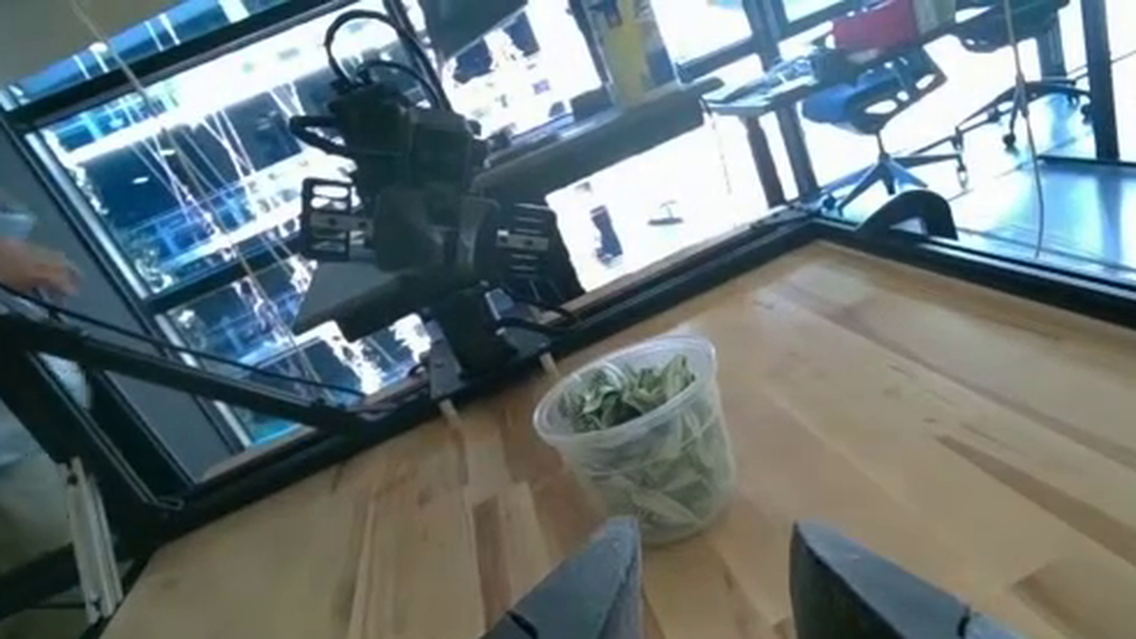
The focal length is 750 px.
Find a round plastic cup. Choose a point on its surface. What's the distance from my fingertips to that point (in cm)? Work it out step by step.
Where the fingertips would meet: at (719, 547), depth ≈ 10.9 cm
Round plastic cup: at (653, 464), depth ≈ 38.8 cm
Forward = object depth - fingertip depth = 38.8 - 10.9 = 27.9 cm
Right of the fingertips ≈ -0.7 cm
Down from the fingertips ≈ 0.5 cm
Distance = √(forward² + right² + down²) = √(27.9² + (-0.7)² + 0.5²) = 27.9 cm
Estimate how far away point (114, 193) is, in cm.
255.0
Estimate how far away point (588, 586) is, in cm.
8.3
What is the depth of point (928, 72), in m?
2.875
